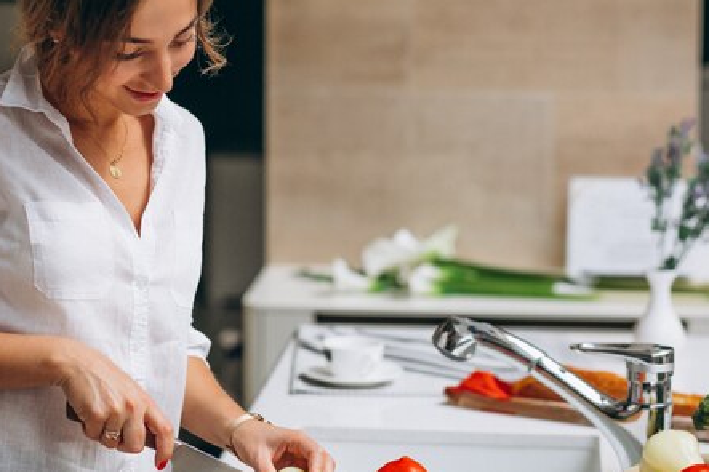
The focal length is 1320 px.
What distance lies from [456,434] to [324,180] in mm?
1604

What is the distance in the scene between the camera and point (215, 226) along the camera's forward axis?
17.1 ft

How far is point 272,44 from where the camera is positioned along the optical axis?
343 centimetres

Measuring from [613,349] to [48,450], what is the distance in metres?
0.69

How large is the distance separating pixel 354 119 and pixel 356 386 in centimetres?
136

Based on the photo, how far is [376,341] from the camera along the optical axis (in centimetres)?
239

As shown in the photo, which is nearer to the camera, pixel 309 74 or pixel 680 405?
pixel 680 405

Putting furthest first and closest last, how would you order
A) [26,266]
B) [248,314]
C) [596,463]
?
[248,314]
[596,463]
[26,266]

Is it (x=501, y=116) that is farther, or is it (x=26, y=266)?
(x=501, y=116)

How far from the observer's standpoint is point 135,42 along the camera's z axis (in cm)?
142

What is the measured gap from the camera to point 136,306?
4.97ft

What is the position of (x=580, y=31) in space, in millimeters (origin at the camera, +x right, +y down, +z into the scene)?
(579, -526, 3394)

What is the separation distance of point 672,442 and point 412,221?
6.45 ft

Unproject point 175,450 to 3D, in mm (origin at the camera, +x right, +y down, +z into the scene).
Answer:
(-198, 237, 1449)

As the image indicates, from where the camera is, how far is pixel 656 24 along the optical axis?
11.1ft

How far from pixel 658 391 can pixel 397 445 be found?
44 centimetres

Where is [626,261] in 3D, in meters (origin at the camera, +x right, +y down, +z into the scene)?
(0.69, 0.06, 3.35)

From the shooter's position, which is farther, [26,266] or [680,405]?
[680,405]

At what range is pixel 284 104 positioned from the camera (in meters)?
3.45

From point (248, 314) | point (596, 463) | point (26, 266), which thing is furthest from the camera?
point (248, 314)

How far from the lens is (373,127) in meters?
3.43

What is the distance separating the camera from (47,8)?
1.42 m

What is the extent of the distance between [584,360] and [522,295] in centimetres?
76
